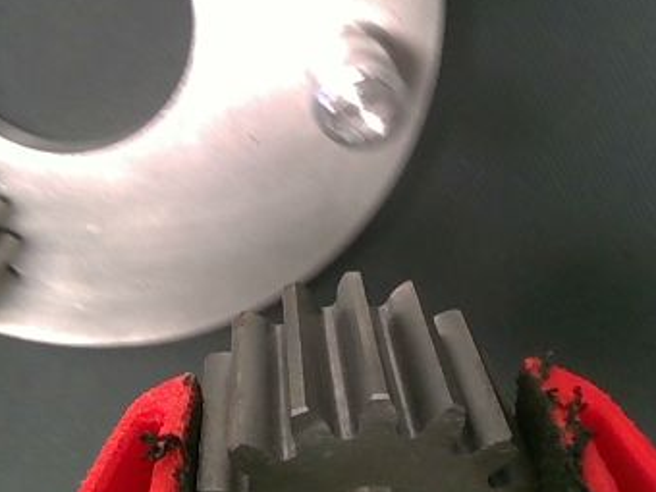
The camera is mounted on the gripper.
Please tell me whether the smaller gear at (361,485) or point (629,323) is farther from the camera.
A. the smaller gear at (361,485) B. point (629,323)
B
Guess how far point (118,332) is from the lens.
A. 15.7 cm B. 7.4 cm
A
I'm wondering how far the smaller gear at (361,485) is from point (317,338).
1.8 cm
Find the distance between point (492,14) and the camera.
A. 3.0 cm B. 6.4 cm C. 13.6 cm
C
